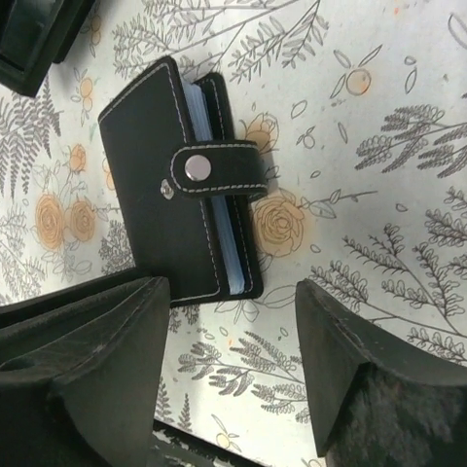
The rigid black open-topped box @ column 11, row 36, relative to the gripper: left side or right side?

left

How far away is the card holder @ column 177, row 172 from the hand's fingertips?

Approximately 0.048 meters.

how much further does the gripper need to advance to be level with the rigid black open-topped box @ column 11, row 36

0.143 meters ahead.

